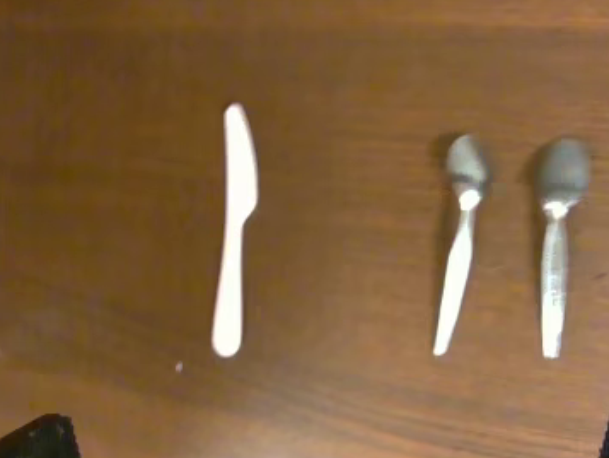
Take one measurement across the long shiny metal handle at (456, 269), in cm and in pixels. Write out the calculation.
True size ~ 9.3 cm
Edge pixels: (440, 354), (468, 211)
Size in pixels = sqrt((468 - 440)**2 + (354 - 211)**2) = 146 px
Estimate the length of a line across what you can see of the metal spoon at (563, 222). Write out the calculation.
True size ~ 11.1 cm
Edge pixels: (563, 139), (563, 323)
Size in pixels = 323 - 139 = 184 px
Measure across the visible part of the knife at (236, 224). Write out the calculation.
True size ~ 17.8 cm
Edge pixels: (229, 356), (243, 107)
Size in pixels = sqrt((243 - 229)**2 + (356 - 107)**2) = 249 px
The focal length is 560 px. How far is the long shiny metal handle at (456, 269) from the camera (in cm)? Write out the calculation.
Distance from the camera = focal length * true size / size in pixels = 560 * 9.3 / 146 = 35.7 cm
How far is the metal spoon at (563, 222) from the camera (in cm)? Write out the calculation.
Distance from the camera = focal length * true size / size in pixels = 560 * 11.1 / 184 = 33.8 cm
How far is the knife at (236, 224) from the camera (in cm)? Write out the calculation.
Distance from the camera = focal length * true size / size in pixels = 560 * 17.8 / 249 = 40.0 cm
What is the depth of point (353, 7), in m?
0.36
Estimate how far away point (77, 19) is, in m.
0.42
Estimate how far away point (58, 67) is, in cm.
43.2
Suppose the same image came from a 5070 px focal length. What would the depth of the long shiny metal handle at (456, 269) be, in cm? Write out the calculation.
Distance from the camera = focal length * true size / size in pixels = 5070 * 9.3 / 146 = 323.0 cm
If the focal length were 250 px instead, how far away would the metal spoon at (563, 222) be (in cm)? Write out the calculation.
Distance from the camera = focal length * true size / size in pixels = 250 * 11.1 / 184 = 15.1 cm
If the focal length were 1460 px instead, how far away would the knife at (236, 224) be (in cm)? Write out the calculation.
Distance from the camera = focal length * true size / size in pixels = 1460 * 17.8 / 249 = 104.4 cm
